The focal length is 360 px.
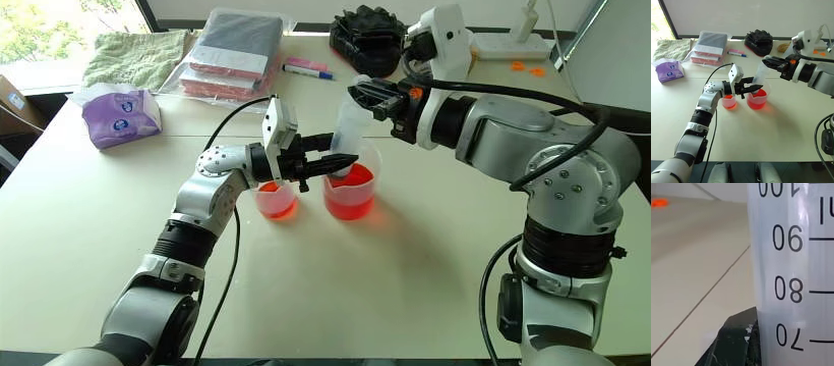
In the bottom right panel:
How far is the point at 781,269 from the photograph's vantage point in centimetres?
7.2

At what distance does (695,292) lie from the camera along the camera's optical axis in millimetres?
390

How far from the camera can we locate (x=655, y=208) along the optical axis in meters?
0.69

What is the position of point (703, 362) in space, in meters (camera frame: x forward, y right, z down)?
(0.073, -0.008, 0.018)

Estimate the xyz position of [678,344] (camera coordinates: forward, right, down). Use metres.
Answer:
(0.310, -0.052, 0.059)

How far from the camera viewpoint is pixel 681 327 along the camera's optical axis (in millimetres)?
334

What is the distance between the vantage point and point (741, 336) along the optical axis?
0.08 metres

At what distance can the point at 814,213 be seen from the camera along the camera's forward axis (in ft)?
0.22

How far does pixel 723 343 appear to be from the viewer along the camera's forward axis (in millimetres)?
76

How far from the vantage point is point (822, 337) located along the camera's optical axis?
71 mm

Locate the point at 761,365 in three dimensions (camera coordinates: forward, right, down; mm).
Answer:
(84, 4, 21)

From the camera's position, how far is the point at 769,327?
0.08 metres
